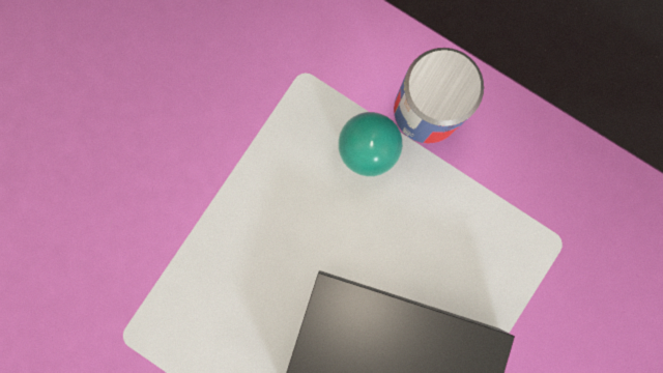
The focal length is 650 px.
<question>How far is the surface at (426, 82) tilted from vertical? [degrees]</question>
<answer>90</answer>
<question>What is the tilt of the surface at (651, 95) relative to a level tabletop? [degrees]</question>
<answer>90</answer>
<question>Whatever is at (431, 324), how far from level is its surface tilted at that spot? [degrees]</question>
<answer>0</answer>
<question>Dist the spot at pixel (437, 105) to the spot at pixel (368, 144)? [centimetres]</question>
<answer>8</answer>
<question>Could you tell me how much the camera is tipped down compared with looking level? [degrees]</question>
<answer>85</answer>
